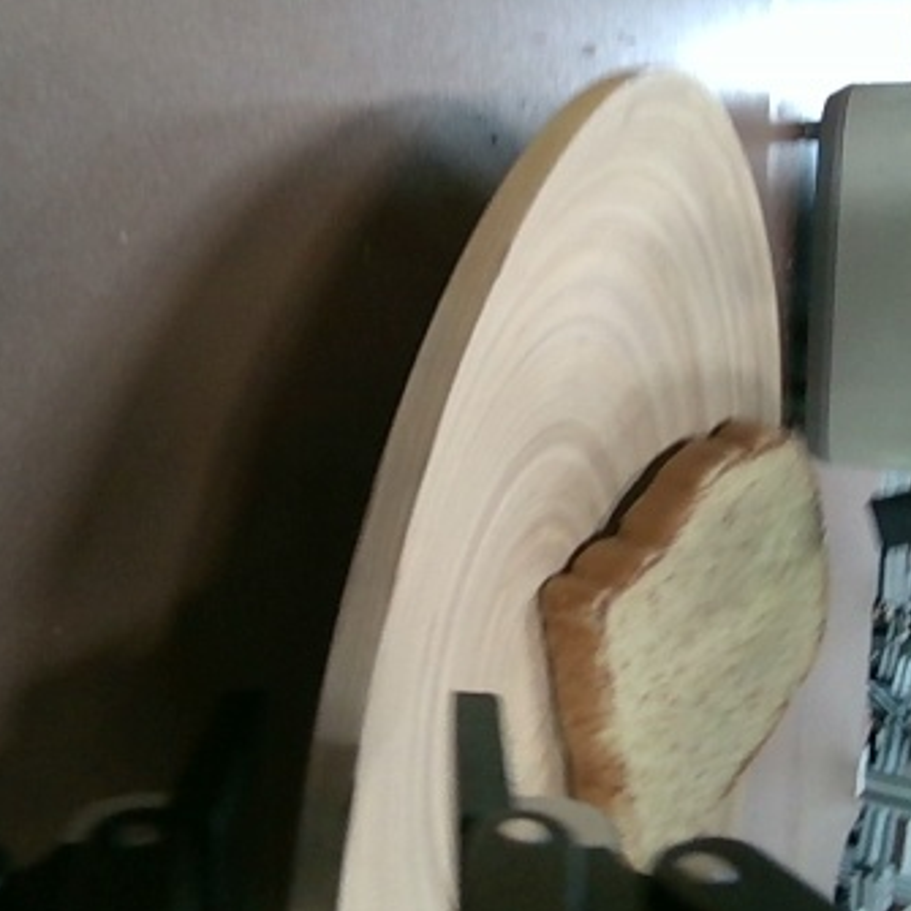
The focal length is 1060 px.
I need to center on the bread near (x=683, y=621). Shift left or right? Reply in plain English.
=> From the hand's current position, the bread near (x=683, y=621) is to the right.
How far from the camera would you say the bread near (x=683, y=621) is? Measure in cm. Reply in plain English.
=> Relative to the camera, the bread near (x=683, y=621) sits at a depth of 30.8 centimetres.
